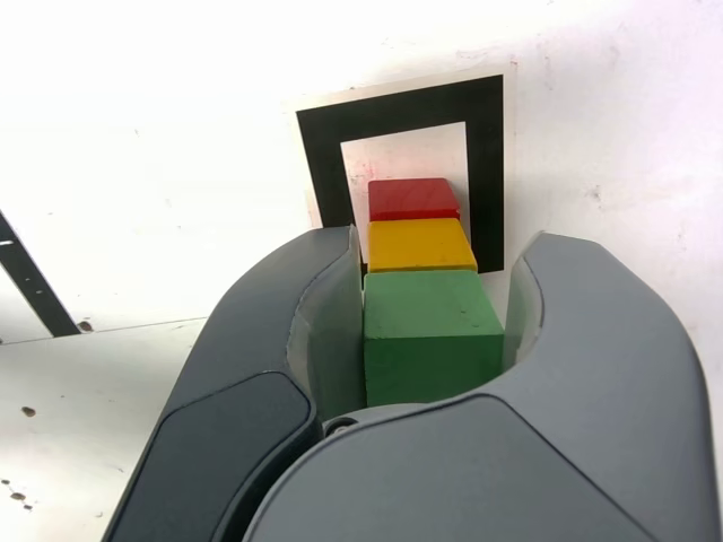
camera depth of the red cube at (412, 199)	206 millimetres
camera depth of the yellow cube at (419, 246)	170 millimetres
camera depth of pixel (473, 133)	215 millimetres
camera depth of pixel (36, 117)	211 millimetres
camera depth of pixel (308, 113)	210 millimetres
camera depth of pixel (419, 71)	201 millimetres
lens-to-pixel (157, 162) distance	223 millimetres
